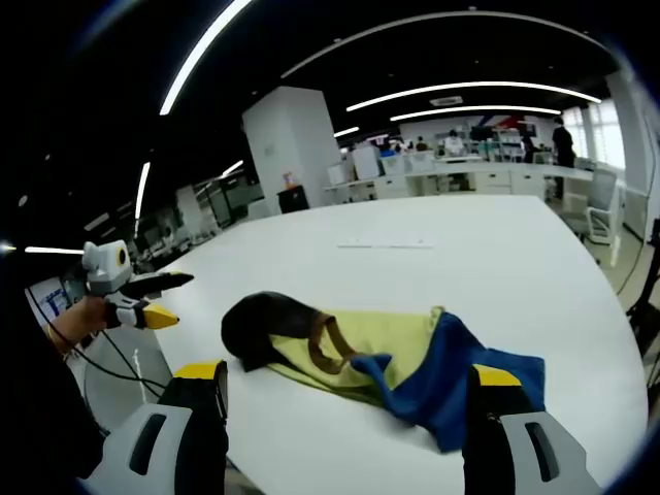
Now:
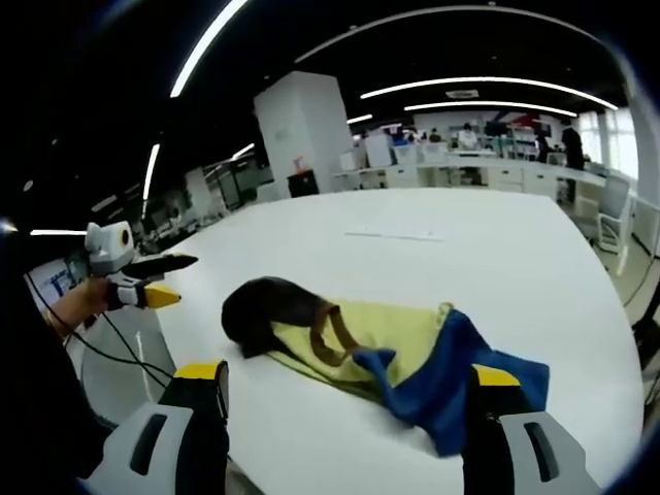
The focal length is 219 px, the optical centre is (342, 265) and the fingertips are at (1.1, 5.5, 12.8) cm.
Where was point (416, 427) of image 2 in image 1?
[417, 426]
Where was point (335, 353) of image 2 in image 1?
[333, 361]
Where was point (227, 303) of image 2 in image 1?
[226, 318]
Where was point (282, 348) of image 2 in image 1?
[281, 359]
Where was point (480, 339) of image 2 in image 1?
[472, 339]
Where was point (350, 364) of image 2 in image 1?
[348, 370]
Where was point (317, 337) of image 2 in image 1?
[315, 348]
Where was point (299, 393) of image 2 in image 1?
[299, 401]
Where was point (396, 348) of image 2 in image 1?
[392, 353]
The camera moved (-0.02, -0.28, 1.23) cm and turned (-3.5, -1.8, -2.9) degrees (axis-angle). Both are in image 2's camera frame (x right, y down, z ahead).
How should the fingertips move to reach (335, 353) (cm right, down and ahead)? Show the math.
In image 1: (333, 361)
Lens distortion: small
Corrected for the turn = (333, 361) rotated by (3.5, 1.8, 2.9) degrees = (336, 345)
Disparity in y = 345 - 353 = -8 px, too small to triangulate
Depth by eye ≈ 26.0 cm
Right of the camera ≈ -0.8 cm
Down from the camera ≈ 11.0 cm
Offset = (right, down, depth) - fingertips = (-0.8, 11.0, 26.0) - (1.1, 5.5, 12.8) = (-1.9, 5.5, 13.2) cm
If I closed now, would that point be between the fingertips? no
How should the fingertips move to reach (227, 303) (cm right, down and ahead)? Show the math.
In image 1: (226, 318)
Lens distortion: too large to triangulate
Depth by eye ≈ 28.2 cm
Right of the camera ≈ -16.6 cm
Down from the camera ≈ 5.5 cm
Offset = (right, down, depth) - fingertips = (-16.6, 5.5, 28.2) - (1.1, 5.5, 12.8) = (-17.7, 0.0, 15.4) cm
If I closed now, would that point be between the fingertips? no
